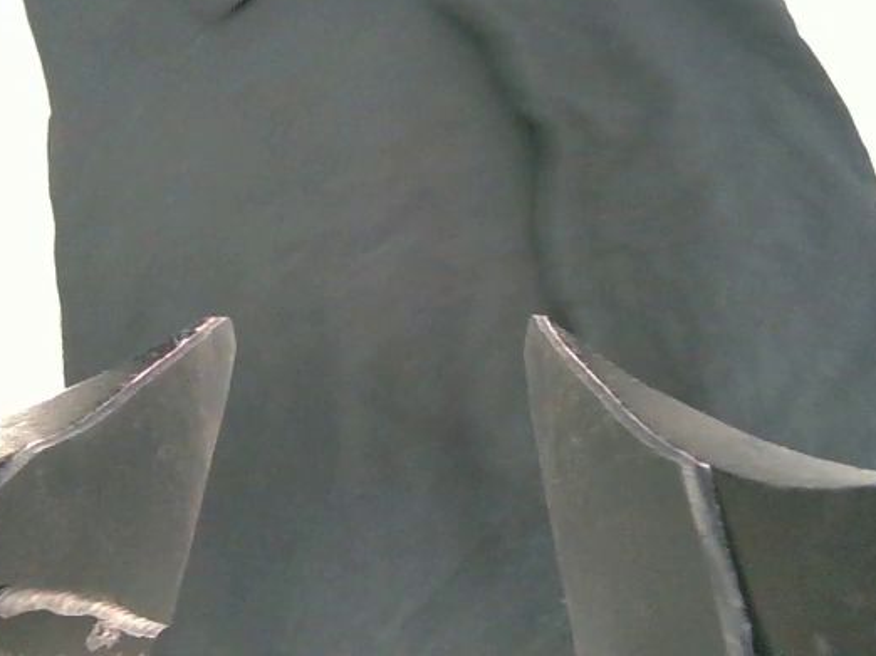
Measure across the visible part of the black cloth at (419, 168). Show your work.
Physical span ≈ 33.6 cm
Endpoints: (64, 317), (787, 16)
Span in the image = sqrt((787 - 64)^2 + (317 - 16)^2) = 783 px
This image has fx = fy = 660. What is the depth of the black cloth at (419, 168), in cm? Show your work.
Distance from the camera = focal length * physical span / span in the image = 660 * 33.6 / 783 = 28.3 cm
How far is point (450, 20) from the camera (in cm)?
28.7
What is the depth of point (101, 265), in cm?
26.6
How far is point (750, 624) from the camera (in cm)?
6.0
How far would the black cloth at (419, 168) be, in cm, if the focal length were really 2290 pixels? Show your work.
Distance from the camera = focal length * physical span / span in the image = 2290 * 33.6 / 783 = 98.3 cm
